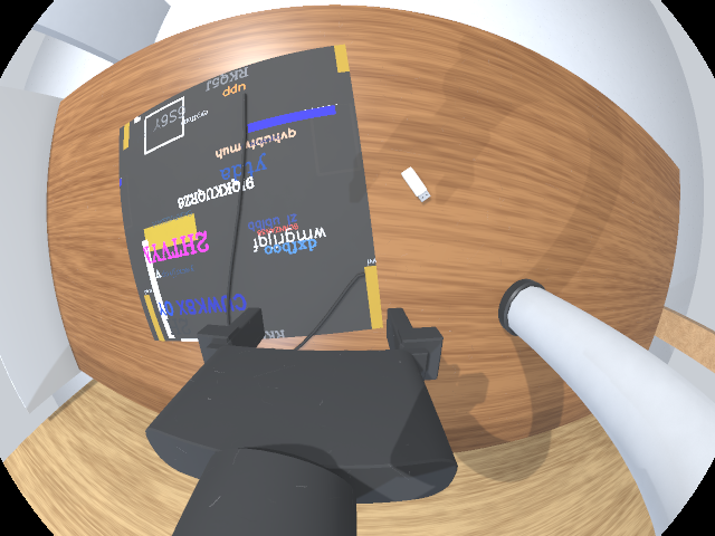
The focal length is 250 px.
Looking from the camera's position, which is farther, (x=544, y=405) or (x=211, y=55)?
(x=544, y=405)

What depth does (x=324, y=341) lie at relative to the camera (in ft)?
1.13

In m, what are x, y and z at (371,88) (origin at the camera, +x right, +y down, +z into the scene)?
(0.018, -0.230, 0.267)

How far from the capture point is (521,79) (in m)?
0.25

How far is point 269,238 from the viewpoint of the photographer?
31.1 centimetres

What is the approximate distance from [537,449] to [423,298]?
0.62 meters

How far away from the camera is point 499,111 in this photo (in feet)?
0.89

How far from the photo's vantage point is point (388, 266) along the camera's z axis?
0.32 m

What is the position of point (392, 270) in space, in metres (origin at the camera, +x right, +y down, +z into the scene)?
(0.045, 0.004, 0.322)

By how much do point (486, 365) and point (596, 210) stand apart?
34.7cm

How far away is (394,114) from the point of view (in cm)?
27.6

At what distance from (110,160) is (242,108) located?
30.3 cm

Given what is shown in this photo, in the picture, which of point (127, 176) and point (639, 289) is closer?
point (127, 176)

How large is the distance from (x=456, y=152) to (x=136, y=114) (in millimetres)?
523

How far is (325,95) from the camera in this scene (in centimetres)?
26.8

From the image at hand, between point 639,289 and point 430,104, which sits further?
point 639,289

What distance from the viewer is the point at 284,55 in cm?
25.1
